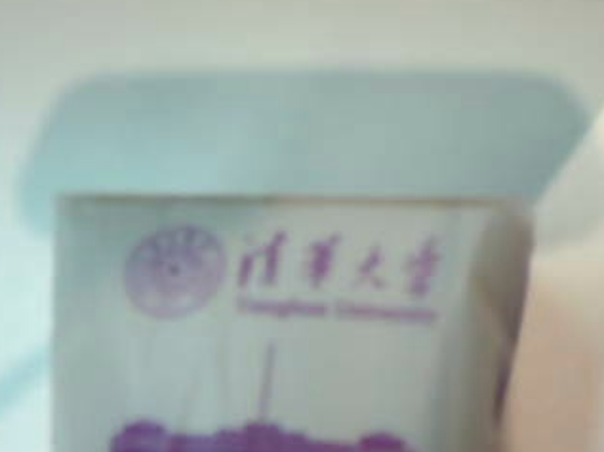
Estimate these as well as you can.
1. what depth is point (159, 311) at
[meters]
0.082 m
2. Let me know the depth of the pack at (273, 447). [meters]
0.080 m
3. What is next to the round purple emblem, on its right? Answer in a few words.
Purple Chinese characters
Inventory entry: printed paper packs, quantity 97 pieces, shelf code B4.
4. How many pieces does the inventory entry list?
The entry lists 97 pieces.
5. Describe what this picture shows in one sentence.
A blurry close-up shows a pale packet or box printed with a purple round emblem, Chinese characters and a purple design, in front of a light blue-green shape with rounded corners.
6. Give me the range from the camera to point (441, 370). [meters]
0.080 m
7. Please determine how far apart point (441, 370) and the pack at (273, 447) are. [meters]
0.017 m
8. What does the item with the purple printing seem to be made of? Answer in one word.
Paper
